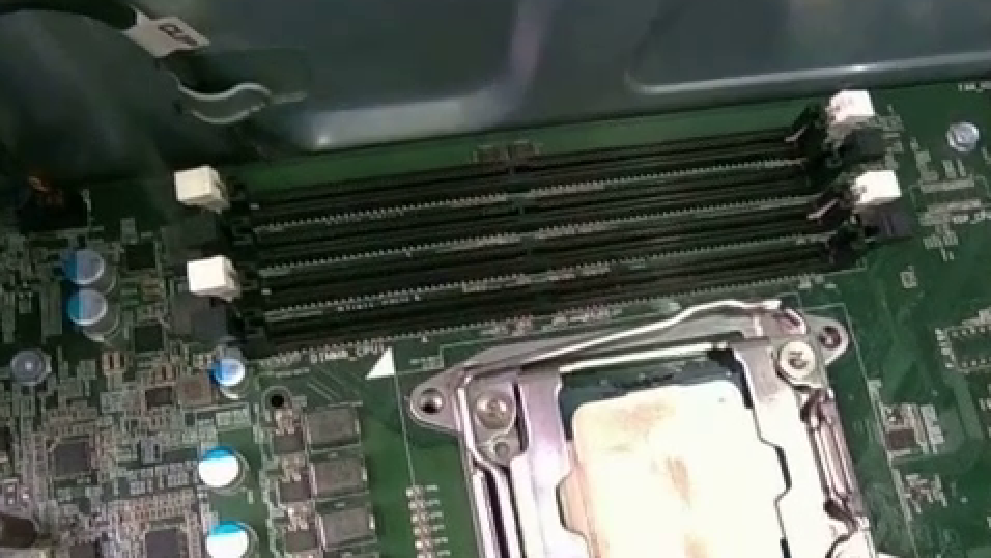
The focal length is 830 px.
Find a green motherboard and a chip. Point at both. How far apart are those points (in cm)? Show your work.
Green motherboard: pixel (989, 372), depth ≈ 19.4 cm
Chip: pixel (330, 428), depth ≈ 16.9 cm
Gap across the image ≈ 15.3 cm
Depth gap = 19.4 - 16.9 = 2.5 cm
Distance = sqrt(gap across the image^2 + depth gap^2) = sqrt(15.3^2 + 2.5^2) = 15.5 cm
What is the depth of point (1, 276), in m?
0.177
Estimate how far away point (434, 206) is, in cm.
18.9
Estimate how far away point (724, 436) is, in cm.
17.6
